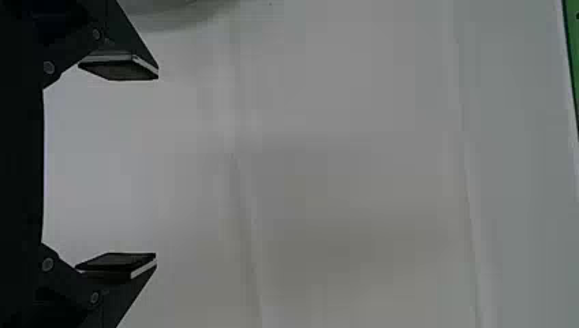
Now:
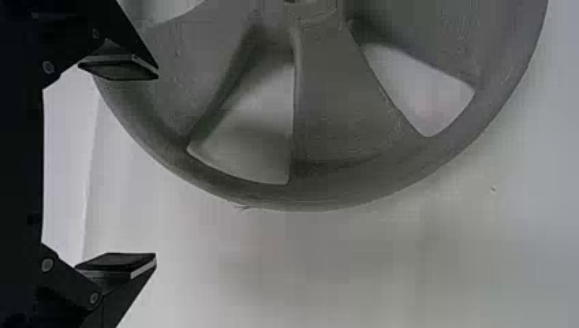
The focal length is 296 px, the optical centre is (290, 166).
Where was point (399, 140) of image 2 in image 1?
out of view
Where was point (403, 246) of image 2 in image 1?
[218, 49]
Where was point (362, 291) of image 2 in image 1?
[194, 85]
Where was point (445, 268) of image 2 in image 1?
[250, 61]
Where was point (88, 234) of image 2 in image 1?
out of view
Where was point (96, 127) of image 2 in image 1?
out of view
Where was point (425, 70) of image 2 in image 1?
out of view
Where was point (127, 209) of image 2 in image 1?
out of view
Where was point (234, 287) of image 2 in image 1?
[87, 98]
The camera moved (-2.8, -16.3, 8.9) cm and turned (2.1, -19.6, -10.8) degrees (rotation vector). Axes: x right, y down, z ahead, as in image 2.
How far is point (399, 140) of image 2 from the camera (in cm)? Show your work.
In image 1: out of view, so can't triangulate
Estimated depth ~ 19.5 cm
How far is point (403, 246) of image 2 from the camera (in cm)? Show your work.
In image 1: (218, 49)
Lens distortion: small
Without the rotation = (218, 49) rotated by (-2.1, 19.6, 10.8) degrees = (342, 61)
Shift in y = 61 - 246 = -185 px
Pixels from centre = 61 - 166 = -105 px
Depth = (focal length * move down - pixels from centre * move ahead) / shift = (296 * (-16.3) - (-105) * 8.9) / (-185) = (-4824.8 - (-934.5)) / (-185) = -3890.3 / (-185) = 21.0 cm
